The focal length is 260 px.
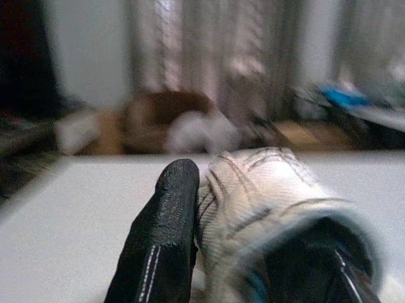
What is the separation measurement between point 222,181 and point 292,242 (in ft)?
0.098

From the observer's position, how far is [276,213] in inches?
2.62

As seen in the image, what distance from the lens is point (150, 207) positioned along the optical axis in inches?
2.63

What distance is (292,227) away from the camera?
0.209 ft

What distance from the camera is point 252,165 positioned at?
89 mm

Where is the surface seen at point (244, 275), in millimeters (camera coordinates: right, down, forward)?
(11, 32, 68)

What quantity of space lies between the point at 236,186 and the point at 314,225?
0.025 metres

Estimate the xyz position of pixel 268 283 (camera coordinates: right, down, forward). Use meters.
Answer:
(0.018, 0.034, 0.068)

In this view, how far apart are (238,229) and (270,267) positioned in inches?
0.49

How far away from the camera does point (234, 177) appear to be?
8.6cm

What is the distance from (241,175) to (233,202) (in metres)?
0.012

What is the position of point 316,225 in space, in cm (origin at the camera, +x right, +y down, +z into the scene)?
(2.9, 1.8, 6.5)

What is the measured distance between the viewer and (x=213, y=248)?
7.0 centimetres

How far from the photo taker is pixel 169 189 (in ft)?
0.233

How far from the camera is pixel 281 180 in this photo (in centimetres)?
7.7

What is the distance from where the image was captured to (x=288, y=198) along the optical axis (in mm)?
69
